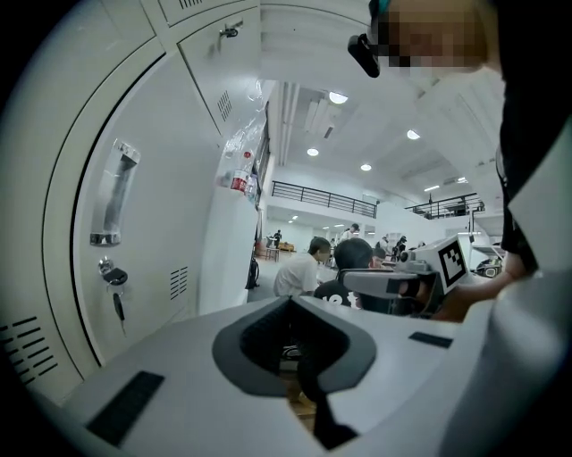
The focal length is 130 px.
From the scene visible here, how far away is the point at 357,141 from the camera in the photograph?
4.365 metres

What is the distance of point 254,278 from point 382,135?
5.929 metres

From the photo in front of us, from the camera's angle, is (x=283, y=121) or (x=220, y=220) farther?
(x=283, y=121)

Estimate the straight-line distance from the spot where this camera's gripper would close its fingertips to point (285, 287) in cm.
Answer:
138.4

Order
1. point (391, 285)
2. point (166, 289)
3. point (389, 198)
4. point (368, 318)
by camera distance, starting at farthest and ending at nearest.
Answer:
point (389, 198), point (166, 289), point (391, 285), point (368, 318)

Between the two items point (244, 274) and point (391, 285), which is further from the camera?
point (244, 274)

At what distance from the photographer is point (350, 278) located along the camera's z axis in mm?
163

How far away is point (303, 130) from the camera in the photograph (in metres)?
4.570

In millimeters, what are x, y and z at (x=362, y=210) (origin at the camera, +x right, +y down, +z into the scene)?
(3962, -1016, 6507)

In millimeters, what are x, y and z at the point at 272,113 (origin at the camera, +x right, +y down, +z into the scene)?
(-471, -3744, 3555)

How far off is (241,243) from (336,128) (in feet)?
18.152

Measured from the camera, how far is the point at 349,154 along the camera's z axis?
5.222 meters

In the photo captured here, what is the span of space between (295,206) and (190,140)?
6185 mm

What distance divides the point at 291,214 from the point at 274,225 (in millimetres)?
958

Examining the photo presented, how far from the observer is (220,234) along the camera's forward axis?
38.8 cm

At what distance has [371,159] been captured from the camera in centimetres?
504.7

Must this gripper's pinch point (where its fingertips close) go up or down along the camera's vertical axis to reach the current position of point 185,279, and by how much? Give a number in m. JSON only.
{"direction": "down", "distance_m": 0.066}

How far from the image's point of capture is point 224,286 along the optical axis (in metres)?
0.405

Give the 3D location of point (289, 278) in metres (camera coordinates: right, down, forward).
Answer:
(0.024, 0.508, 1.362)

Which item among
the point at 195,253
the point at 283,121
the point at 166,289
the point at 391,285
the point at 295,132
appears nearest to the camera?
the point at 391,285

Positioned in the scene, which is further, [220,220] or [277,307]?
[220,220]

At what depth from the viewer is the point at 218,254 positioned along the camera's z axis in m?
0.385

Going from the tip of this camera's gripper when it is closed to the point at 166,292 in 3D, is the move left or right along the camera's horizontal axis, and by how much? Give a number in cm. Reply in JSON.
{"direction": "left", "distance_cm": 23.6}

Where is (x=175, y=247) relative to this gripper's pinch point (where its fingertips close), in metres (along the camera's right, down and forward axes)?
(-0.225, -0.018, 0.110)

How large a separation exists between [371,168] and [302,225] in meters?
4.427

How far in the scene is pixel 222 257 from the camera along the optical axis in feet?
1.270

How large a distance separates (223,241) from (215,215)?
8.4 centimetres
